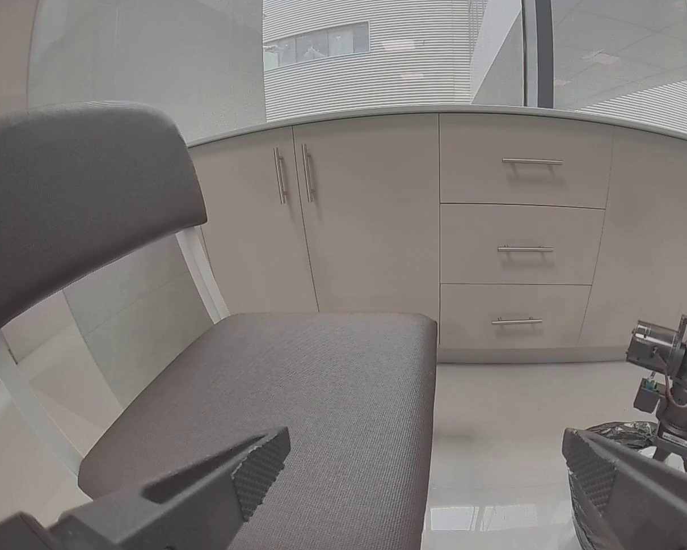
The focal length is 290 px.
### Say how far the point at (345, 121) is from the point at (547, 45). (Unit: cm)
about 84.8 cm

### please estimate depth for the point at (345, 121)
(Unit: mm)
about 683 mm

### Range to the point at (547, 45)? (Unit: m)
about 0.737 m

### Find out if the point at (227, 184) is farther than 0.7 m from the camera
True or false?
true

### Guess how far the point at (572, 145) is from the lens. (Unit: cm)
about 52.6 cm

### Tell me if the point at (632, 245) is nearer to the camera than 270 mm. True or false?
false

